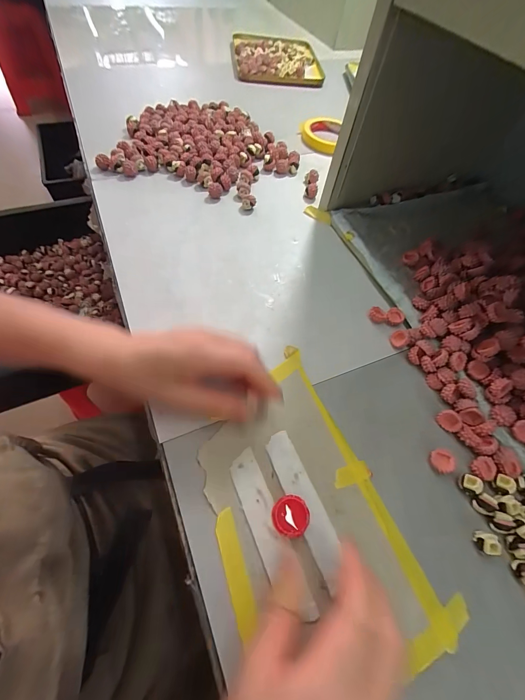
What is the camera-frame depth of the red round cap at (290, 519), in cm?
22.9
